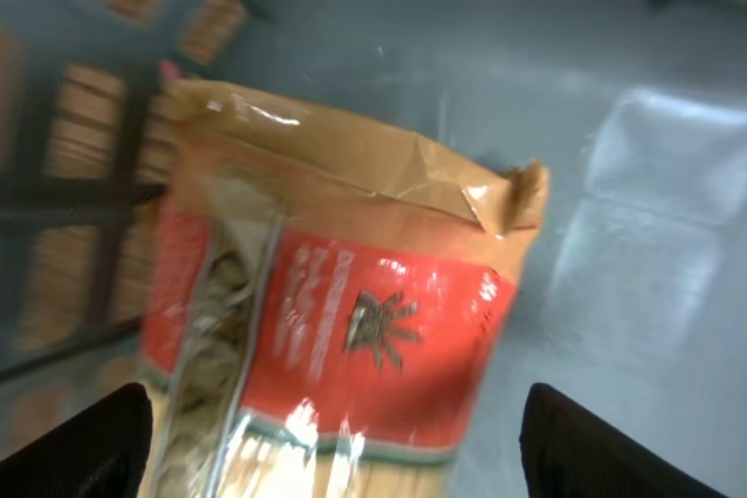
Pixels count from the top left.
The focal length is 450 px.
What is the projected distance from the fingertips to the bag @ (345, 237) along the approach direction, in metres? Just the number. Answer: 0.013
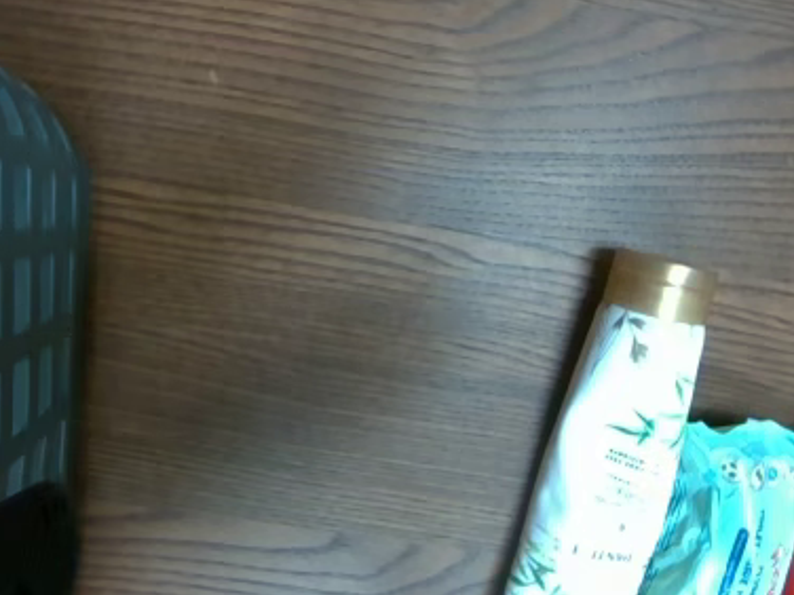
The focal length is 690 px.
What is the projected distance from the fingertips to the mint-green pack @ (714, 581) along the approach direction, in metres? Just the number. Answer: 0.163
